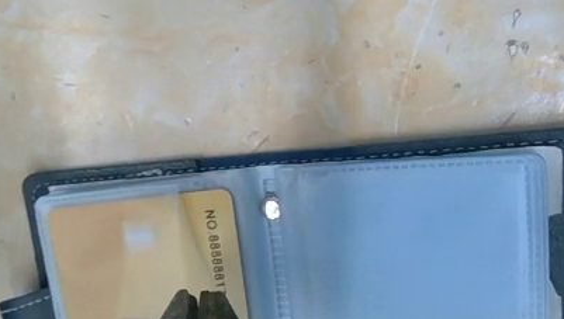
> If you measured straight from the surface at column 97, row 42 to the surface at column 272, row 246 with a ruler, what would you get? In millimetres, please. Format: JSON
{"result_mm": 77}
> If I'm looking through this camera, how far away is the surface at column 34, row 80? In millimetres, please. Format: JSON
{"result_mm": 180}
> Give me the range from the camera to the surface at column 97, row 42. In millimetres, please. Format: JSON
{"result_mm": 175}
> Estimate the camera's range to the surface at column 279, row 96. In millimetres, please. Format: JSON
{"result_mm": 169}
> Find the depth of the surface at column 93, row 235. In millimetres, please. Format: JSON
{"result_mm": 170}
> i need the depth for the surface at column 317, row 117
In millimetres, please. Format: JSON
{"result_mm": 168}
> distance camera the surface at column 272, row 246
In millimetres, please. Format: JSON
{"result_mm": 169}
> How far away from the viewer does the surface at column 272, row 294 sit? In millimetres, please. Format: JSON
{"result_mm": 170}
